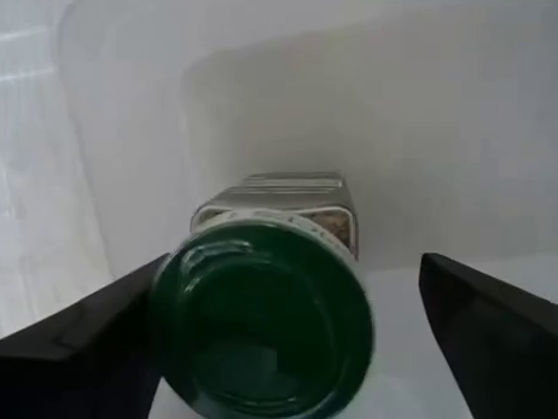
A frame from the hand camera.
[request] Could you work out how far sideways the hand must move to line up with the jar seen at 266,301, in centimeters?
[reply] 1.1 centimeters to the left.
